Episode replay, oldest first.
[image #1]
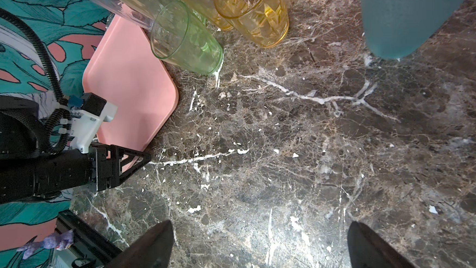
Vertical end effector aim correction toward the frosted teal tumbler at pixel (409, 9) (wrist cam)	up
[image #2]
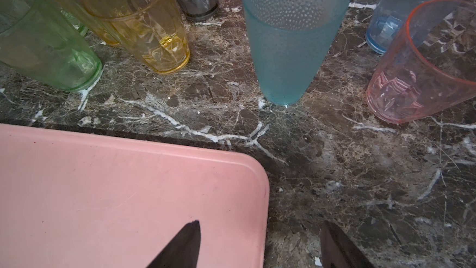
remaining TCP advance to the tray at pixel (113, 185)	0.094m
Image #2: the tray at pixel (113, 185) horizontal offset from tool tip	left 0.158m
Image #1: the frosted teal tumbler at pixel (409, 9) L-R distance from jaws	right 0.109m
